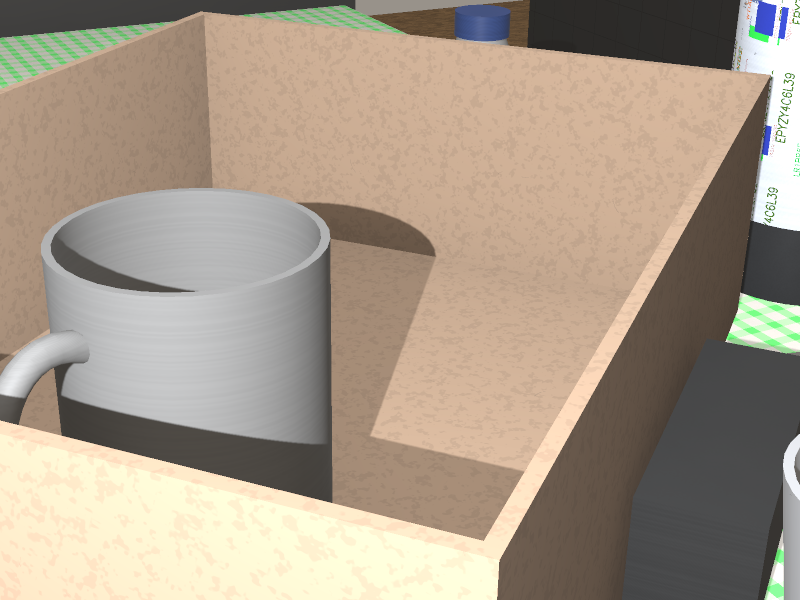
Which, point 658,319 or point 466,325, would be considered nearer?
point 658,319

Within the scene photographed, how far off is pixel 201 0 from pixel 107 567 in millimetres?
971

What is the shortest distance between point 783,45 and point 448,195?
181 millimetres

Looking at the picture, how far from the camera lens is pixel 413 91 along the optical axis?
25.74 inches

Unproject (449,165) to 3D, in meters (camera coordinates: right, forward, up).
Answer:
(0.026, 0.662, 0.070)

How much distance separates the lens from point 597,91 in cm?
61.7

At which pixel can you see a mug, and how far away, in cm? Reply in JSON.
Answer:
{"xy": [191, 350], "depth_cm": 37.5}

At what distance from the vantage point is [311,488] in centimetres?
42.3

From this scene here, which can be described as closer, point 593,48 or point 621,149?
point 621,149

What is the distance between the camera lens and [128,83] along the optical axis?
0.628m

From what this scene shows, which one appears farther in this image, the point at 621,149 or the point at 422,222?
the point at 422,222

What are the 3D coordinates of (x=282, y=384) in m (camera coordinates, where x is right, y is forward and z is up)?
(-0.036, 0.395, -0.026)

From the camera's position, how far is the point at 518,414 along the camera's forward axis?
536 millimetres

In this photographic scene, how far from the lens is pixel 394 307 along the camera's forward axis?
2.062ft

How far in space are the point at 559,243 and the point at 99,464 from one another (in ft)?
1.334

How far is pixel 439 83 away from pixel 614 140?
93mm

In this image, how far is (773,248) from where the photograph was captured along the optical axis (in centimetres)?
63.8

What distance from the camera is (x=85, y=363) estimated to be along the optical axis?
38.7 cm
